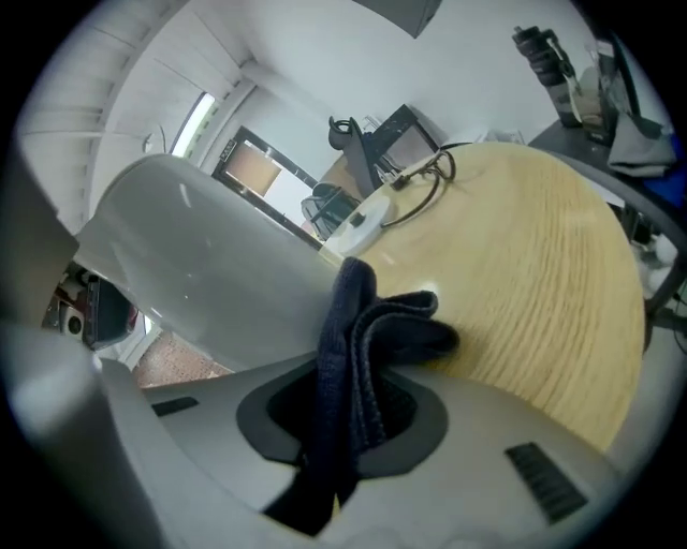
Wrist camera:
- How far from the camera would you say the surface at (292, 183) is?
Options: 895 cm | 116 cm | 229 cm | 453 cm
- 229 cm
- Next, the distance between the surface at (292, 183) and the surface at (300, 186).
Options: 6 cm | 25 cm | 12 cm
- 12 cm
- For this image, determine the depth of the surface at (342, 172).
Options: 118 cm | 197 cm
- 197 cm
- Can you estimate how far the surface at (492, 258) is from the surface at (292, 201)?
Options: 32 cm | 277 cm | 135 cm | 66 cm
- 277 cm
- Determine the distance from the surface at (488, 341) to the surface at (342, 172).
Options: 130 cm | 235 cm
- 235 cm
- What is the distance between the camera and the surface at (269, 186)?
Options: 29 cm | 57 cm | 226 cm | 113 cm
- 226 cm
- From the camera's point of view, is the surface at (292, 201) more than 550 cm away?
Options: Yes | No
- No
